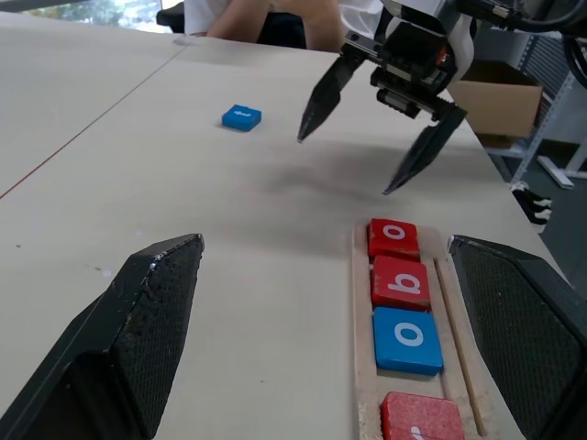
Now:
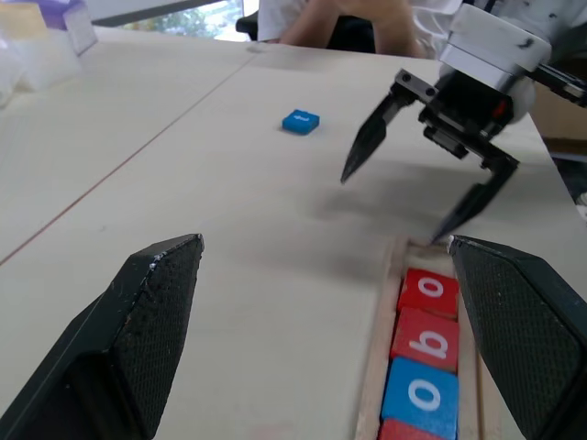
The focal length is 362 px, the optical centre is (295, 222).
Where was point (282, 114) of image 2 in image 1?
[221, 109]
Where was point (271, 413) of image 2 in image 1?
[250, 435]
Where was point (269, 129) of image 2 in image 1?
[208, 126]
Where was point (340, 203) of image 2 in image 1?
[293, 199]
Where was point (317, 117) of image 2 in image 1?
[259, 112]
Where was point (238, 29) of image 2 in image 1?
[158, 22]
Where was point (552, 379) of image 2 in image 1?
on the gripper
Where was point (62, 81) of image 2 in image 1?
out of view
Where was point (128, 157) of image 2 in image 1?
[46, 158]
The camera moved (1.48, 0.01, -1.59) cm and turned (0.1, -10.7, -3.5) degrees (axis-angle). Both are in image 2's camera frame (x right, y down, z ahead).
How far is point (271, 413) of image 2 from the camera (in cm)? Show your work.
In image 1: (250, 435)
Lens distortion: small
Corrected for the turn = (250, 435) rotated by (-0.1, 10.7, 3.5) degrees = (305, 433)
Parallax in x = 305 - 271 = 34 px
Pixels from centre = 305 - 295 = 10 px
Depth = (focal length * move right - pixels from centre * move ahead) / parallax = (362 * 1.48 - 10 * (-1.59)) / 34 = (535.76 - (-15.9)) / 34 = 551.66 / 34 = 16.2 cm
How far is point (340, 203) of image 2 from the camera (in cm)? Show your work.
In image 1: (293, 199)
Lens distortion: small
Corrected for the turn = (293, 199) rotated by (-0.1, 10.7, 3.5) degrees = (363, 201)
Parallax in x = 363 - 340 = 23 px
Pixels from centre = 363 - 295 = 68 px
Depth = (focal length * move right - pixels from centre * move ahead) / parallax = (362 * 1.48 - 68 * (-1.59)) / 23 = (535.76 - (-108.12)) / 23 = 643.88 / 23 = 28.0 cm
